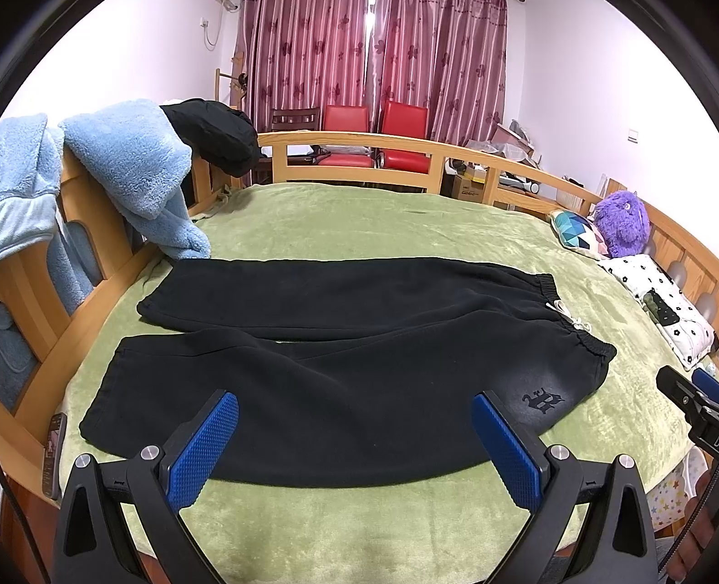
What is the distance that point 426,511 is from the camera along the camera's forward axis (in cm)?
22.9

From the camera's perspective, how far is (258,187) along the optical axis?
1062 millimetres

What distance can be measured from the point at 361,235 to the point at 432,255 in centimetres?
20.4

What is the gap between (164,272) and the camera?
1.826ft

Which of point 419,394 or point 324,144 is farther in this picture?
point 324,144

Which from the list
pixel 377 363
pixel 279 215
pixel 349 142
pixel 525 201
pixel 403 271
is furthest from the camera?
pixel 525 201

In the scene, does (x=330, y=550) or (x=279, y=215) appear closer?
(x=330, y=550)

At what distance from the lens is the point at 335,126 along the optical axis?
1.985 m

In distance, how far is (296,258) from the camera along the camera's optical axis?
25.54 inches

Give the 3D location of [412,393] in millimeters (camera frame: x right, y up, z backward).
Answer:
(71, -134, -351)

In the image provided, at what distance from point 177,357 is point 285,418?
7.83 inches

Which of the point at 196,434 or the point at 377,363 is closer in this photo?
the point at 196,434

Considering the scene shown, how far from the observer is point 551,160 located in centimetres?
168.2

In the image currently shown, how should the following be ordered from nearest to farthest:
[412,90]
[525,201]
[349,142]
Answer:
[349,142], [525,201], [412,90]

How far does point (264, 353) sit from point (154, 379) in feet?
0.588

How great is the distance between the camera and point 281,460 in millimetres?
262

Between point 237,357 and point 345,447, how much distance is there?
19.0 cm

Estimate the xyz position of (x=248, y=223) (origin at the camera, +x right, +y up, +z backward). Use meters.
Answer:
(-0.344, 0.217, -0.812)

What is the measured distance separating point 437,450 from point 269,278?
44.0 cm

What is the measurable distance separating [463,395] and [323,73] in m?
2.518

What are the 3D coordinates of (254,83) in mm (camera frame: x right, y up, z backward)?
(-895, 1834, -1818)

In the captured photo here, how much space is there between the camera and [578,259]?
898 mm

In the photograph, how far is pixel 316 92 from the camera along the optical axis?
1920 millimetres
